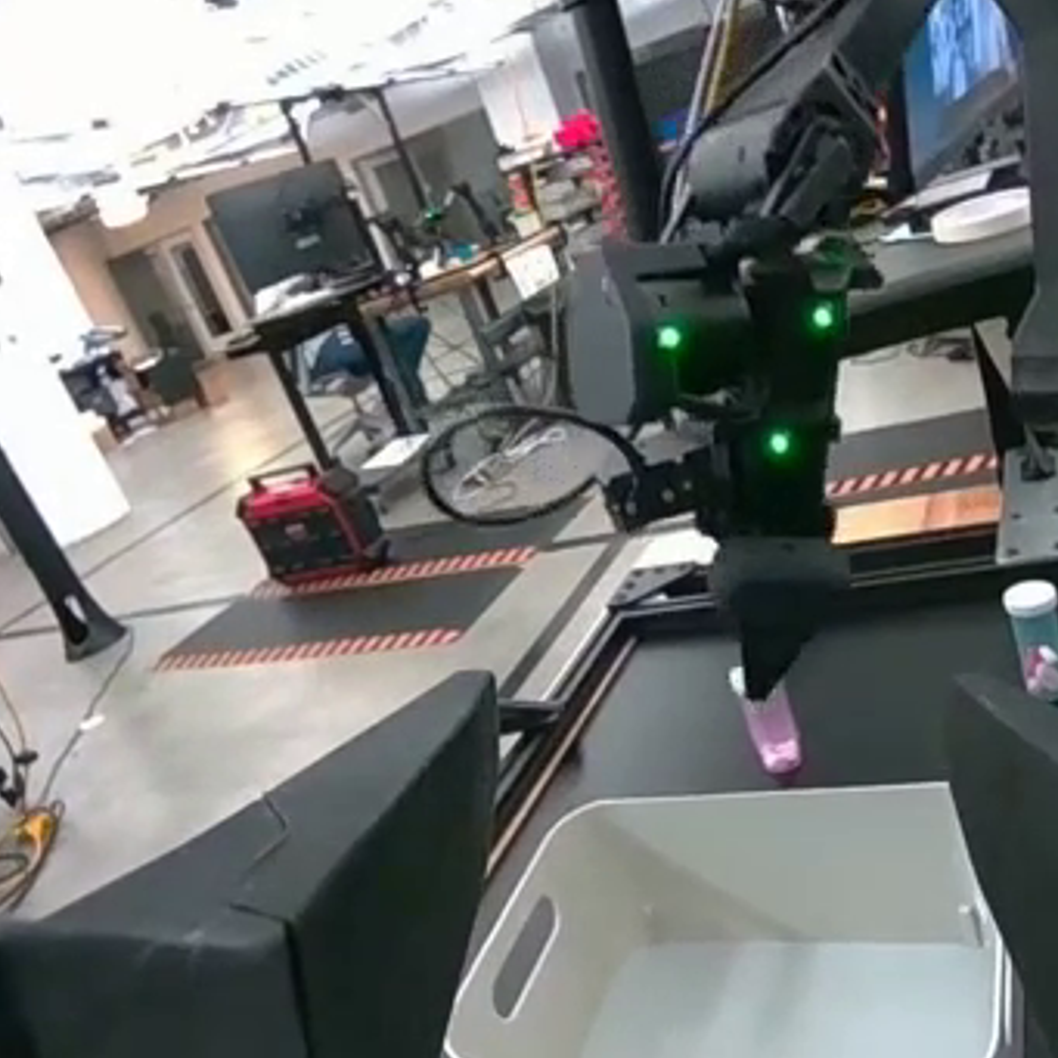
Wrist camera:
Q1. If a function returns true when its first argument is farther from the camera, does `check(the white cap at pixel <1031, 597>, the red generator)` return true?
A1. no

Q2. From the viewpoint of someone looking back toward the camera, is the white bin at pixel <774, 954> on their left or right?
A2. left

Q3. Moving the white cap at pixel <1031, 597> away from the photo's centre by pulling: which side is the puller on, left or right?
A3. right

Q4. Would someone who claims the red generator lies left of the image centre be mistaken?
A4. no

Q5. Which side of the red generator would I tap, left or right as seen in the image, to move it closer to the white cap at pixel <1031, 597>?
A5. left

